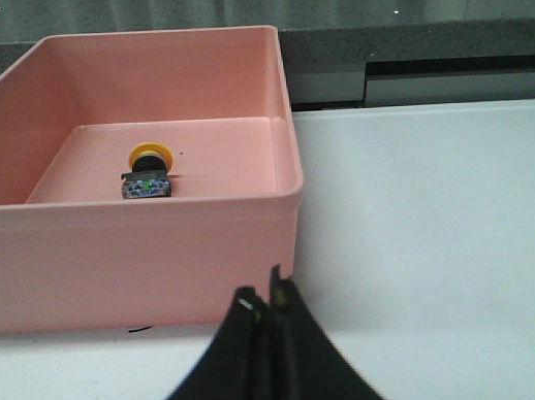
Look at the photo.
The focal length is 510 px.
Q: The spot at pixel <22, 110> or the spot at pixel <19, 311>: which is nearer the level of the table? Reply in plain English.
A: Of the spot at pixel <22, 110> and the spot at pixel <19, 311>, the spot at pixel <19, 311> is lower.
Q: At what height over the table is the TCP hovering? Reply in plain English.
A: The tool tip's height over the table is 15.8 cm.
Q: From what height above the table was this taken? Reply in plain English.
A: The camera is 24.7 cm above the table.
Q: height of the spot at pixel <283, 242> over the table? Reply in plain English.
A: The spot at pixel <283, 242> is 6.8 cm above the table.
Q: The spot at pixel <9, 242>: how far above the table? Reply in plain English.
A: Relative to the table, the height of the spot at pixel <9, 242> is 7.8 cm.
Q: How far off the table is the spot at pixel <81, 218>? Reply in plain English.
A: Relative to the table, the height of the spot at pixel <81, 218> is 9.2 cm.
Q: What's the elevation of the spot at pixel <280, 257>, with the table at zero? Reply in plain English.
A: Relative to the table, the height of the spot at pixel <280, 257> is 5.6 cm.
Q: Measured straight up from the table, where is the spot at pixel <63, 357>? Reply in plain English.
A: Relative to the table, the height of the spot at pixel <63, 357> is 0.0 cm.
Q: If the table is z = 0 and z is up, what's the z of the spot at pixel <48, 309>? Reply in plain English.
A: Relative to the table, the height of the spot at pixel <48, 309> is 2.3 cm.
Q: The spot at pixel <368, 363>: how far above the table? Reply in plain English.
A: Measured up from the table, the spot at pixel <368, 363> is at 0.0 cm.
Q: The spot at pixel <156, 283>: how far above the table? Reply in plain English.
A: The spot at pixel <156, 283> is 4.1 cm above the table.
